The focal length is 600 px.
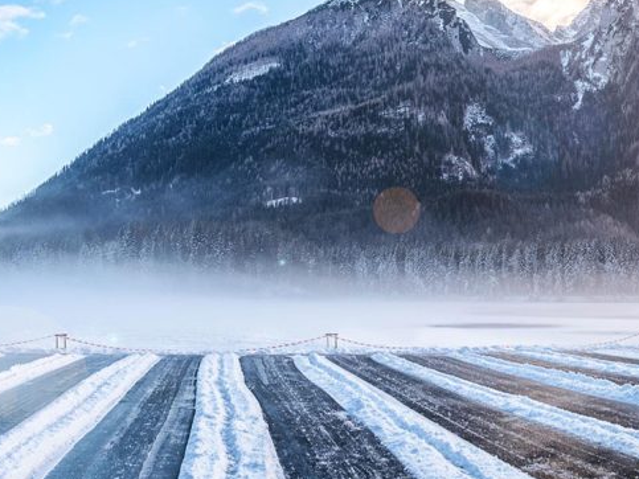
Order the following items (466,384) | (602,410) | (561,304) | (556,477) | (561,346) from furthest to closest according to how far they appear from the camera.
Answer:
(561,304) > (561,346) > (466,384) > (602,410) > (556,477)

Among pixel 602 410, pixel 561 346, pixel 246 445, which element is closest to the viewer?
pixel 246 445

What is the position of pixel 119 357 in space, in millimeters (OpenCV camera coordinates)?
(-6857, 4069, 20003)

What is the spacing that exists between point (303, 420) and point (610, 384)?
7373 mm

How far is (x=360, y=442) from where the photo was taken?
28.1 feet

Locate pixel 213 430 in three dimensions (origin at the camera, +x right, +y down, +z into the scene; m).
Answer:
(-1.66, 3.00, 9.19)

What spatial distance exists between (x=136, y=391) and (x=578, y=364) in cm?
1213

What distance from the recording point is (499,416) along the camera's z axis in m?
10.3

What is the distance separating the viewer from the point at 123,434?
8.97m

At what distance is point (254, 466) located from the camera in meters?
7.27

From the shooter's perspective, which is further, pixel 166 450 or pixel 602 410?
pixel 602 410

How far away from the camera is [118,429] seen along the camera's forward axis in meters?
9.32

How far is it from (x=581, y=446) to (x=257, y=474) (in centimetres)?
449

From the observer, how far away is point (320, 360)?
1901cm

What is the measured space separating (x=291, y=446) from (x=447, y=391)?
5532 millimetres

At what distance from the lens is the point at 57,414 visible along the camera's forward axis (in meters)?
10.2

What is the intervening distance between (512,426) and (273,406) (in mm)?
4291

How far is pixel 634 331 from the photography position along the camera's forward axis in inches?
1394

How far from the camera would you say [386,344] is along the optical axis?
27876 mm

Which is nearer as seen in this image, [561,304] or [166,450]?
[166,450]

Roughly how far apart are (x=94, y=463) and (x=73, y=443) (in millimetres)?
1163

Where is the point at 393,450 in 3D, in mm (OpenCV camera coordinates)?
(986, 2850, 8070)
